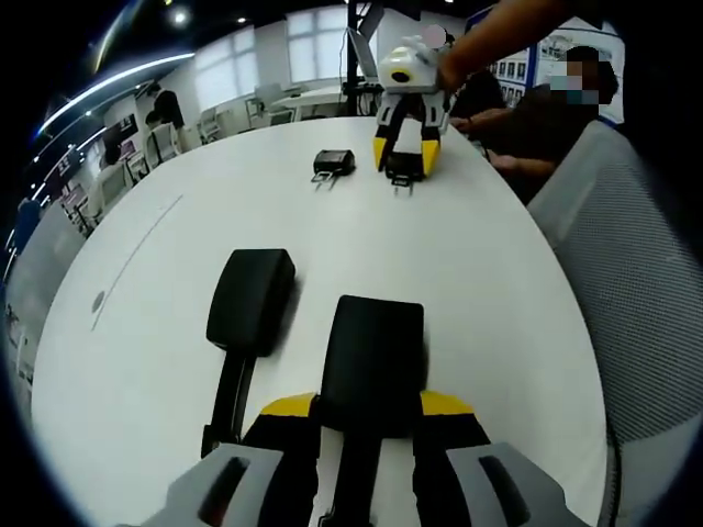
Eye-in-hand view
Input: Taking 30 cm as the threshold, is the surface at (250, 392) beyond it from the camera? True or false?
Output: false
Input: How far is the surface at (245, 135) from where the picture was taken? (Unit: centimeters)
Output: 55.5 cm
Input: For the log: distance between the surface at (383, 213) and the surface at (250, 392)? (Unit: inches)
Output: 7.8 in
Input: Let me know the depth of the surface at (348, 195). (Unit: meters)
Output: 0.254 m
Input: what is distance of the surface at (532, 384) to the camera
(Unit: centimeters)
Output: 11.4 cm
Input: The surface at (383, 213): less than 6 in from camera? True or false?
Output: false
